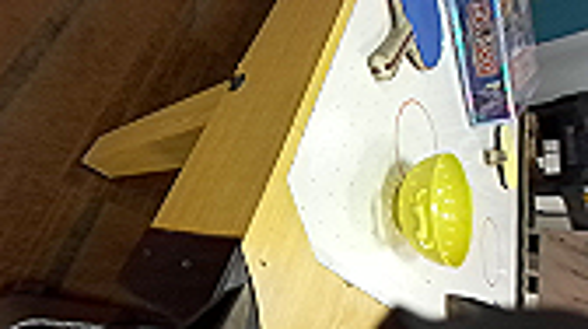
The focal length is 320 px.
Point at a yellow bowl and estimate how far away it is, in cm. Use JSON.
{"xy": [428, 183], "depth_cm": 29.7}
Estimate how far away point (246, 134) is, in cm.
26.4
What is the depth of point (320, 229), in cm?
26.3
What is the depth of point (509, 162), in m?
0.75
